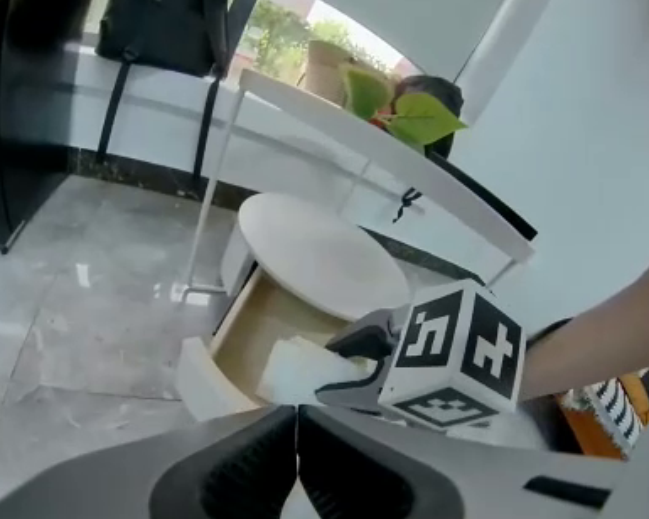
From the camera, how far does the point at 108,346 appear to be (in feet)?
1.156

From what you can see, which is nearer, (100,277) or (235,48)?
(100,277)

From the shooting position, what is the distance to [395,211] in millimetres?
1201

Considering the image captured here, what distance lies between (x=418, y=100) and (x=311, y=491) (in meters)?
0.369

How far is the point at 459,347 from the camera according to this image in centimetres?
12.7

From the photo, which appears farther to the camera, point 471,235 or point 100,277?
point 471,235

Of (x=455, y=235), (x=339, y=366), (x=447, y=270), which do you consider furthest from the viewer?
(x=447, y=270)

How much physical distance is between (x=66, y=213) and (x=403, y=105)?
2.768ft

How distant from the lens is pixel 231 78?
0.706 metres

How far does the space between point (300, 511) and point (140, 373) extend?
0.367 meters

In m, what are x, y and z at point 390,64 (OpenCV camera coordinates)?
(0.303, -0.867, 0.997)

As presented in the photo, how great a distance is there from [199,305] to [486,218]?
55.4 cm

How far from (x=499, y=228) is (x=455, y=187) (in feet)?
0.245

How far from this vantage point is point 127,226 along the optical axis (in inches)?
23.68

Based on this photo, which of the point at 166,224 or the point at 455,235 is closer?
the point at 166,224

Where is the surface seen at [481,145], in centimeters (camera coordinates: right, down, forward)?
(73.4, -53.8, 107.4)

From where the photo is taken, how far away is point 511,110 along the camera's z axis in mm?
984

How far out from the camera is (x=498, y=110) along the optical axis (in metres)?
0.974

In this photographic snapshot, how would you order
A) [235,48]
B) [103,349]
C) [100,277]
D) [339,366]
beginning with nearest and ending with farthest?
[339,366]
[103,349]
[100,277]
[235,48]

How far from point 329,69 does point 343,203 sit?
503mm

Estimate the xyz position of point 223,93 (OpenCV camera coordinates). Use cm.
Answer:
(-28.9, -50.2, 66.2)

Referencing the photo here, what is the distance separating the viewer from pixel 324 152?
0.886 m

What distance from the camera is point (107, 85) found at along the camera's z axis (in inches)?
20.48
